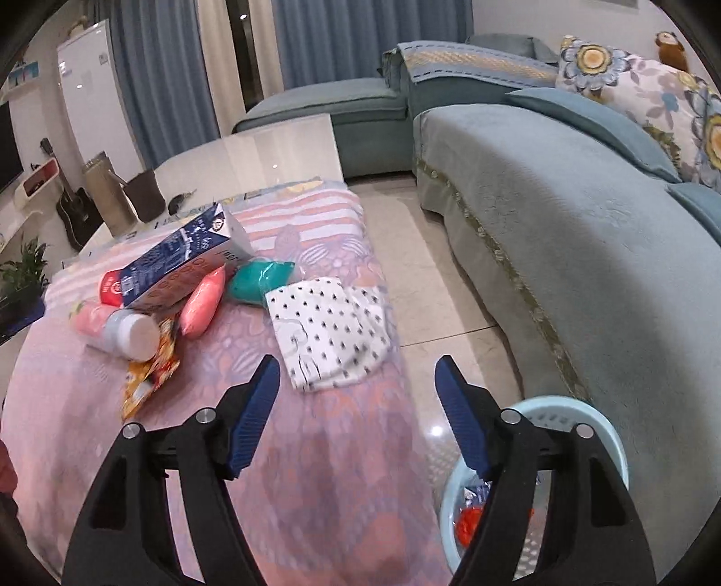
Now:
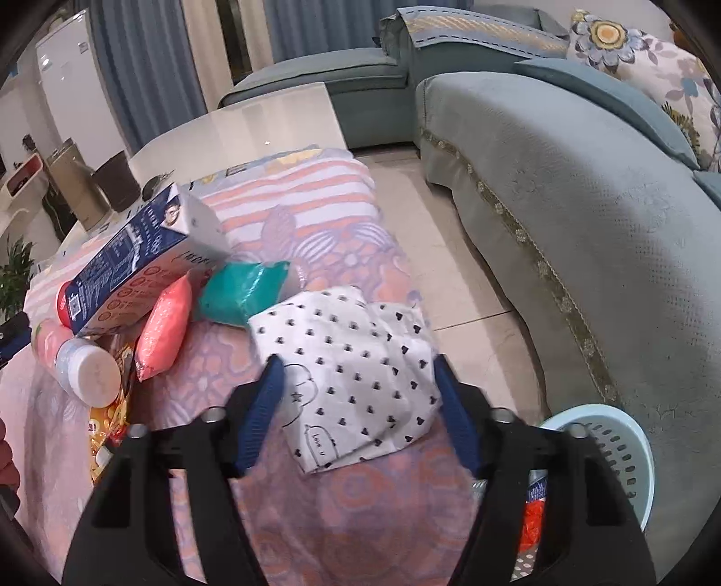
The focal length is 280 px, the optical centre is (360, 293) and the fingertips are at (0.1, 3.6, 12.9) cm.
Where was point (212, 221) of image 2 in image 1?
[242, 231]
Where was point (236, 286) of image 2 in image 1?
[257, 275]
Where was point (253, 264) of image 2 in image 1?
[270, 262]
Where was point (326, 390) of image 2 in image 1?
[313, 337]
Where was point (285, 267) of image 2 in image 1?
[291, 265]
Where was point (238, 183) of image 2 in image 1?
[256, 205]
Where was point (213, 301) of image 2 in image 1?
[240, 285]
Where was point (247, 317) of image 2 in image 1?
[264, 294]
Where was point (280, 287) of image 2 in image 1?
[288, 277]
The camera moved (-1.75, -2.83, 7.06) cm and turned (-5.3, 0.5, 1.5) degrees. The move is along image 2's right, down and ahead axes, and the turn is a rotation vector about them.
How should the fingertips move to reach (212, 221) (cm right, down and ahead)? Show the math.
In image 1: (242, 231)
Lens distortion: too large to triangulate
Depth ≈ 15.1 cm
Right of the camera ≈ -9.1 cm
Down from the camera ≈ -4.5 cm
Offset = (right, down, depth) − fingertips = (-9.1, -4.5, 15.1) − (0.1, 3.6, 12.9) = (-9.2, -8.1, 2.2) cm
If I closed now, would that point be between the fingertips? no
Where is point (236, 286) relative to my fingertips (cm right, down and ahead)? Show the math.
In image 1: (257, 275)
Lens distortion: small
With the camera's turn undone = (257, 275) rotated by (5.3, -0.5, -1.5) degrees = (252, 251)
Parallax in y = 251 − 286 = -35 px
Pixels from centre = 251 − 293 = -42 px
Depth = (focal length × move down − pixels from centre × move ahead) ÷ parallax = (280 × (-2.83) − (-42) × 7.06) ÷ (-35) = (-792.4 − (-296.52)) ÷ (-35) = -495.88 ÷ (-35) = 14.2 cm
Right of the camera ≈ -6.7 cm
Down from the camera ≈ -0.4 cm
Offset = (right, down, depth) − fingertips = (-6.7, -0.4, 14.2) − (0.1, 3.6, 12.9) = (-6.8, -4.0, 1.3) cm
If I closed now, would that point be between the fingertips? no
